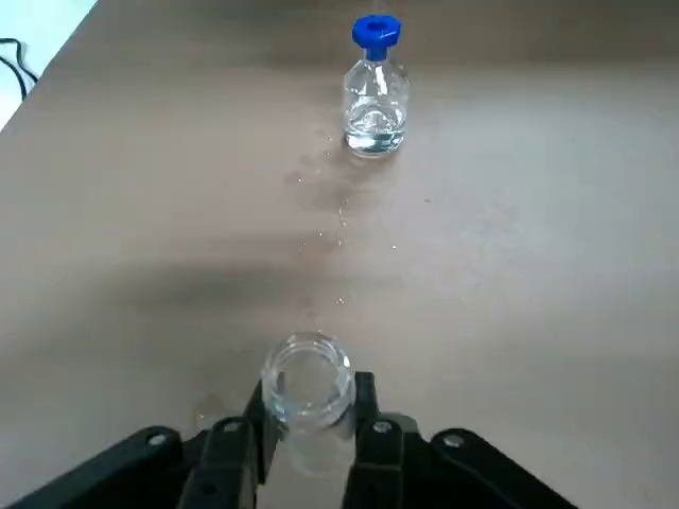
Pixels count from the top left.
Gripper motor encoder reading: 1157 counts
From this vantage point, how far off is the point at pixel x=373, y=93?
34.1 centimetres
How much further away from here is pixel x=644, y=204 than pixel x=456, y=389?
7.5 centimetres
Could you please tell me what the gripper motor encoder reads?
1157 counts
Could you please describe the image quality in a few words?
Slightly soft and grainy
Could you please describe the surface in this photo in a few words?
A smooth, plain greyish-brown surface
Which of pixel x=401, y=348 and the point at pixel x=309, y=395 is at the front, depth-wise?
the point at pixel x=309, y=395
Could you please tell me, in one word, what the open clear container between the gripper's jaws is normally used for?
Holding
